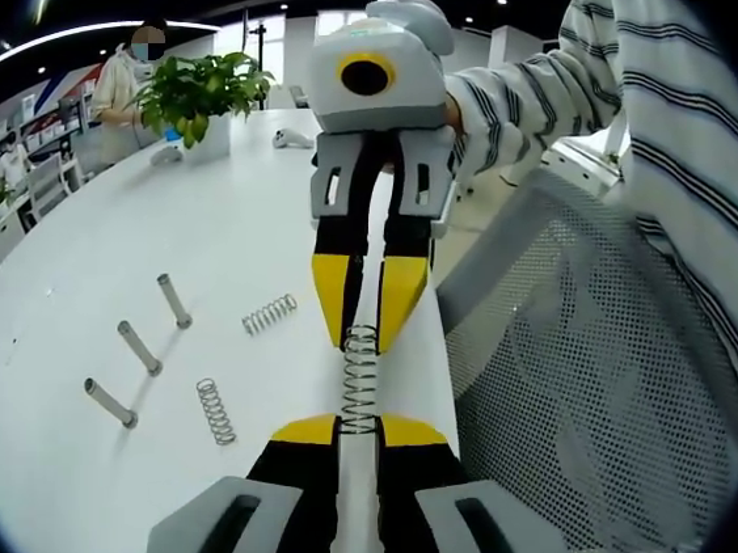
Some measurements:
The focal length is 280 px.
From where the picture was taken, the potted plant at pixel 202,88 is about 0.456 m away.
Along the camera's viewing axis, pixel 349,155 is 0.152 m out.
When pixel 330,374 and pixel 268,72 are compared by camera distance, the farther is pixel 268,72.
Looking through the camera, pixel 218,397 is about 0.174 m away.
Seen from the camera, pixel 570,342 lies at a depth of 0.158 m.
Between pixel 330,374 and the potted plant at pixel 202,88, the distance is 0.687 m.
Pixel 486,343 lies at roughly 0.237 m from the camera.
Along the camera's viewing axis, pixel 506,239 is 0.231 m out.
